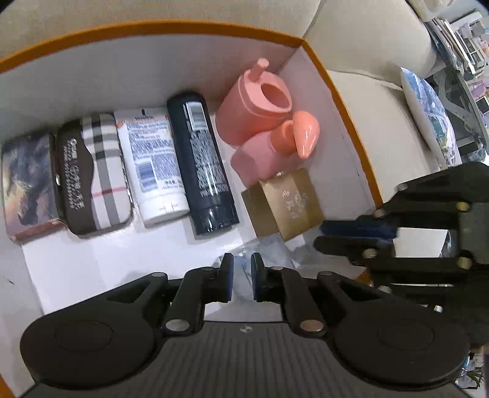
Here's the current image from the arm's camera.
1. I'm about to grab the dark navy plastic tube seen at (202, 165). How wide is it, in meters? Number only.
0.038
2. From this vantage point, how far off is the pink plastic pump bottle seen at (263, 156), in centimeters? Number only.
19.5
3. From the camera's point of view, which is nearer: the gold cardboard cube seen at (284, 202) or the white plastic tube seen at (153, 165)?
white plastic tube
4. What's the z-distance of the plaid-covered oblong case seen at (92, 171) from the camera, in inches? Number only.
6.0
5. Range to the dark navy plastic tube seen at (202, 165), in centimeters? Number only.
18.8
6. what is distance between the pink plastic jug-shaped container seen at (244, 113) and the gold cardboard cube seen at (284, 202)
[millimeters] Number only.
85
